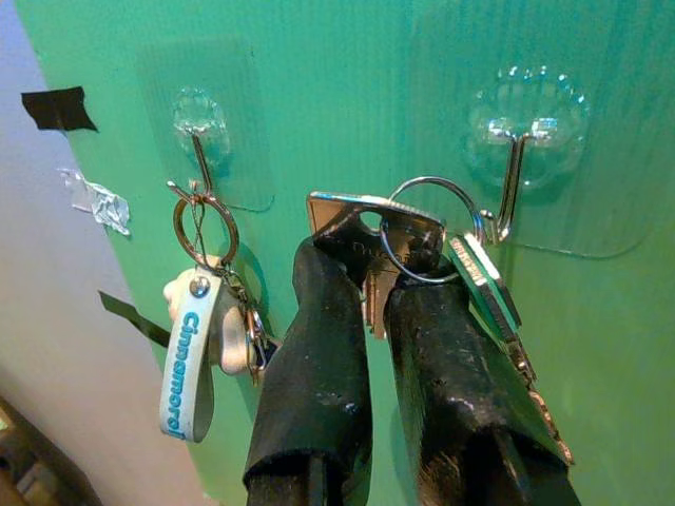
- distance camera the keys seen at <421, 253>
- The keys seen at <421, 253> is at a depth of 9.1 cm.
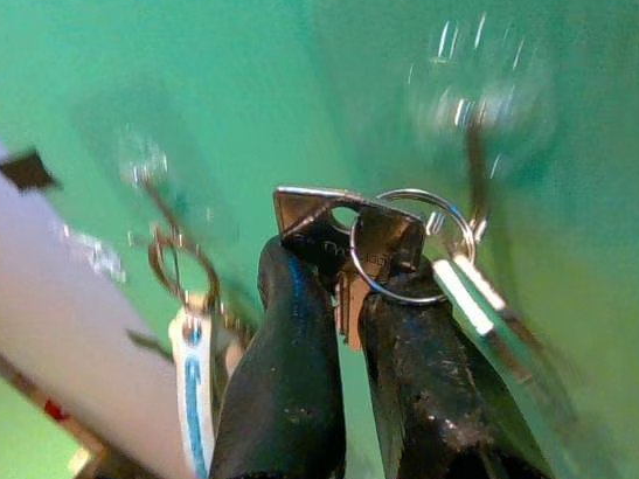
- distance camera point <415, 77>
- Point <415, 77> is at a depth of 9.0 cm.
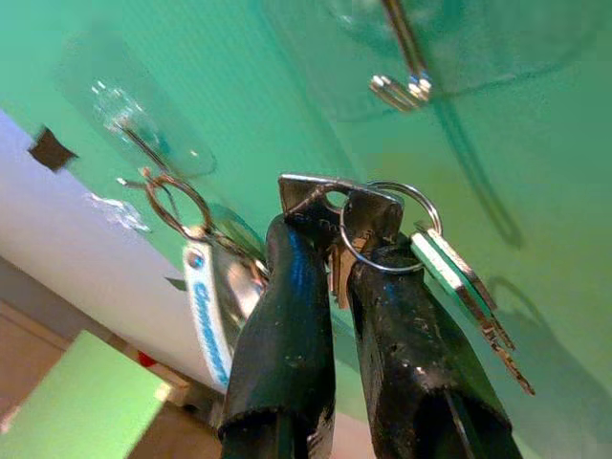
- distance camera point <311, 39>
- Point <311, 39> is at a depth of 8.6 cm.
